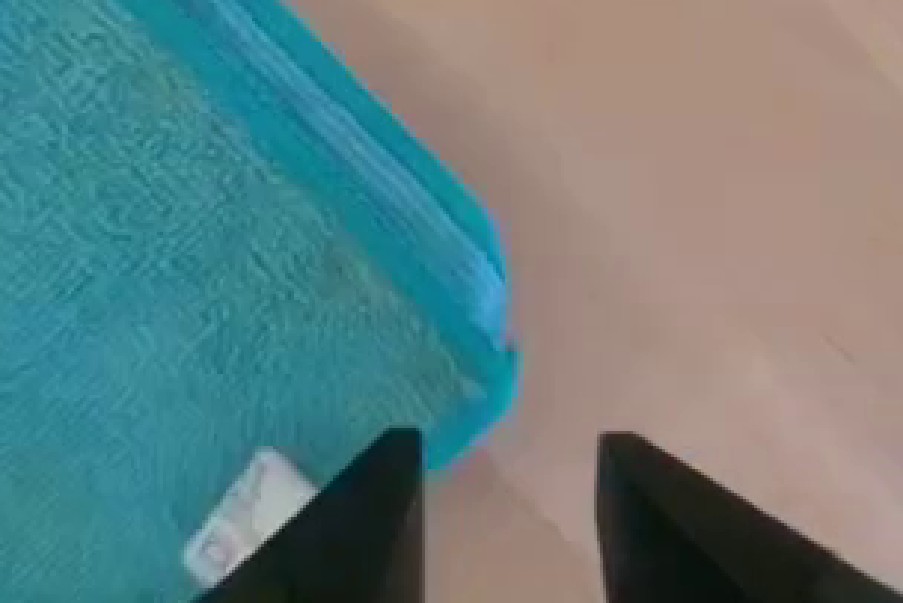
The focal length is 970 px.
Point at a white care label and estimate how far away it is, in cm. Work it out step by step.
Position in the image: (271, 491)
Edge pixels: (189, 569), (292, 466)
Size in the image = sqrt((292 - 189)**2 + (569 - 466)**2) = 146 px
Actual size ~ 2.4 cm
Depth = focal length * actual size / size in the image = 970 * 2.4 / 146 = 15.9 cm
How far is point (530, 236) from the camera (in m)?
0.162
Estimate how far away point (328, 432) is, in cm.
15.9
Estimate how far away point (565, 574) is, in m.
0.168
